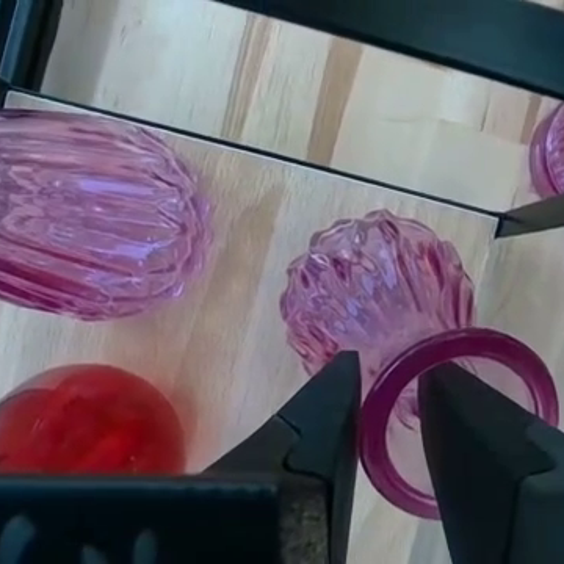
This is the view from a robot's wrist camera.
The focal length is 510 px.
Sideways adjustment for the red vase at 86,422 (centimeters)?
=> Should be 9.1cm to the left.
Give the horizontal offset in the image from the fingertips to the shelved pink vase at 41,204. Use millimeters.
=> 83mm to the left, more or less.
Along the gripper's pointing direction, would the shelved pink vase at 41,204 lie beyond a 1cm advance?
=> Yep.
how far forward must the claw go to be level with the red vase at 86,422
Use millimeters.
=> 35mm more.
